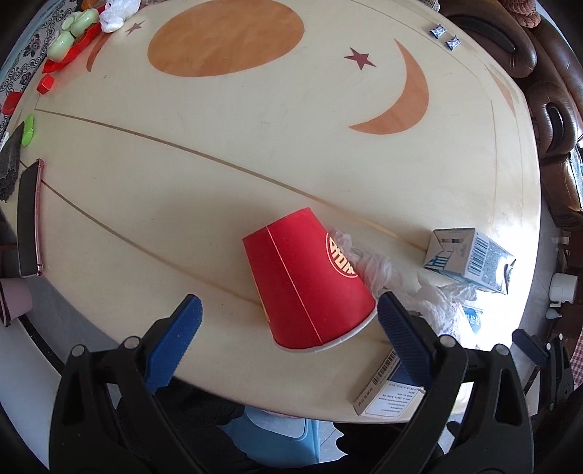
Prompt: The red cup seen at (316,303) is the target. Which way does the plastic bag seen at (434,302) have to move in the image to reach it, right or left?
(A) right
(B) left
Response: (B)

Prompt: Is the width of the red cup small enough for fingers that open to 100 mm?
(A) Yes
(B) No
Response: (A)

